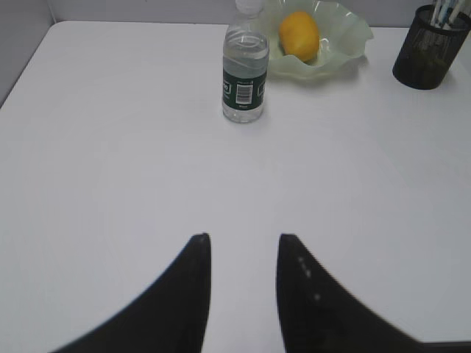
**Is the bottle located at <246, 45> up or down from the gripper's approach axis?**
up

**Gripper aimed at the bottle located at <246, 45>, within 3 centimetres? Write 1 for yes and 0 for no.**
0

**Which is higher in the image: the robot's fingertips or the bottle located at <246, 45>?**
the bottle located at <246, 45>

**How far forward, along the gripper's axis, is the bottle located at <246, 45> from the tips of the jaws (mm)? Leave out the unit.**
352

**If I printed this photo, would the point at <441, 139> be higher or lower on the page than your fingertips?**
higher

